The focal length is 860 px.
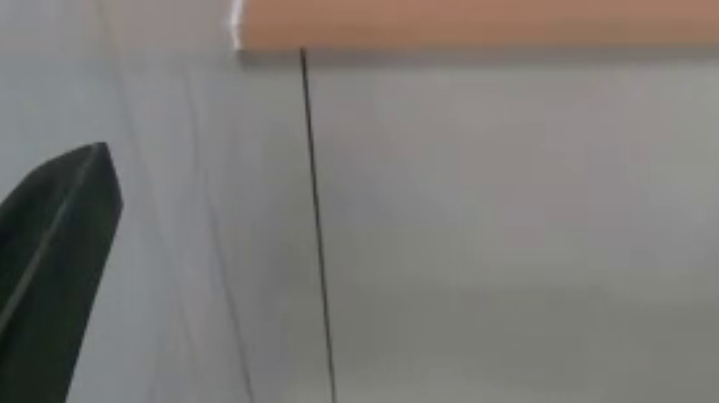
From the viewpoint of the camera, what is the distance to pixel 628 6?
438mm

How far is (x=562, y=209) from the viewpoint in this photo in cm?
50.8

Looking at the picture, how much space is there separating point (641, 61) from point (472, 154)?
0.333ft

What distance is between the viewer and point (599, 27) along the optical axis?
43.1 cm

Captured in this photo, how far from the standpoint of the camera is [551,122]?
468mm

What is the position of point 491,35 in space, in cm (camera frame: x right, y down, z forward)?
(6.7, -8.4, 43.5)

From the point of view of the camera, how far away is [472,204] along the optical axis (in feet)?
1.66

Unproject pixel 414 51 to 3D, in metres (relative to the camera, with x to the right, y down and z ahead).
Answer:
(0.029, -0.076, 0.440)

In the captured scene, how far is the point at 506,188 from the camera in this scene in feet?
1.63

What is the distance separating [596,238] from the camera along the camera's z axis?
1.724 feet

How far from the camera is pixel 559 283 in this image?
0.55 m

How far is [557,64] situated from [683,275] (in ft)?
0.62

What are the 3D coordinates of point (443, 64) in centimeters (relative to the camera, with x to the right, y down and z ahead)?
(4.4, -7.1, 44.5)

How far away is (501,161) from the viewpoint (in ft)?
1.59
